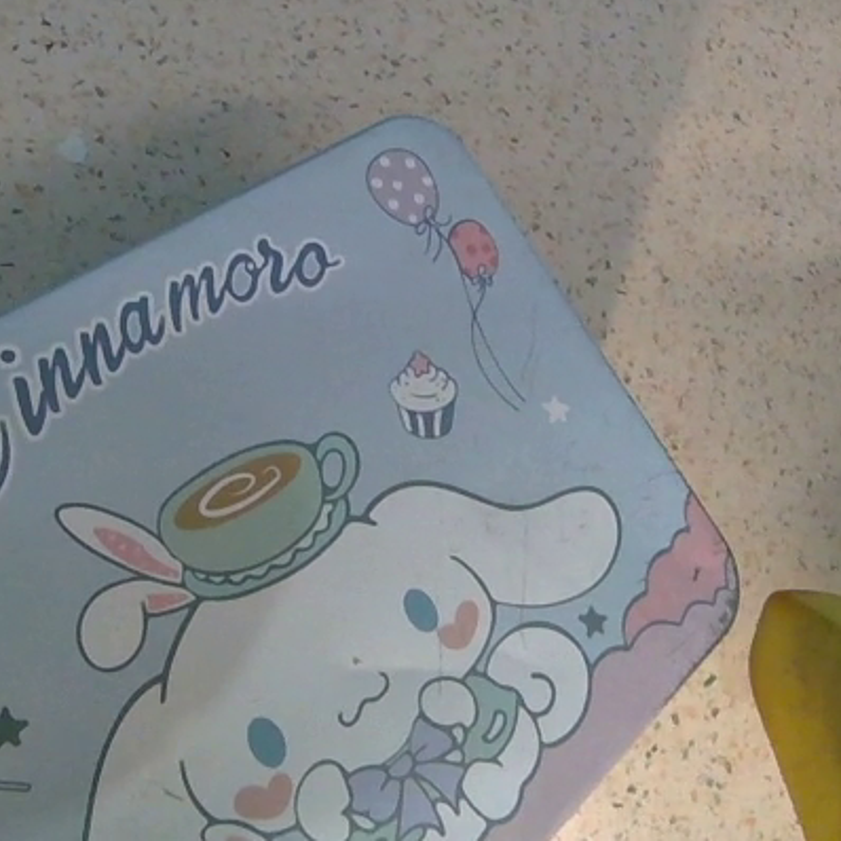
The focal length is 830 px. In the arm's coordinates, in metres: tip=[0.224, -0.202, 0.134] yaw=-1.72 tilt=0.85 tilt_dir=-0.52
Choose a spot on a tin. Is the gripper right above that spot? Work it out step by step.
Tin: at (290, 503)
Where the gripper would land: (232, 620)
Gap right in the image ≈ 0.010 m
Gap up in the image ≈ 0.019 m
Image right, in the arm's axes = (cos(yaw), sin(yaw)) = (cos(-1.72), sin(-1.72)) = (-0.149, -0.989)
Image up, in the arm's axes = (-sin(yaw), cos(yaw)) = (0.989, -0.149)
Move = gap right × image right + gap up × image up = 0.010 × (-0.149, -0.989) + 0.019 × (0.989, -0.149) = (0.017, -0.013) m
New position = tip + move = (0.224, -0.202) + (0.017, -0.013) = (0.241, -0.215) m
Distance to move = √(0.017² + (-0.013)²) = 0.021 m
Lined up (within 0.02 m)? 0.021 ≥ 0.02, so no
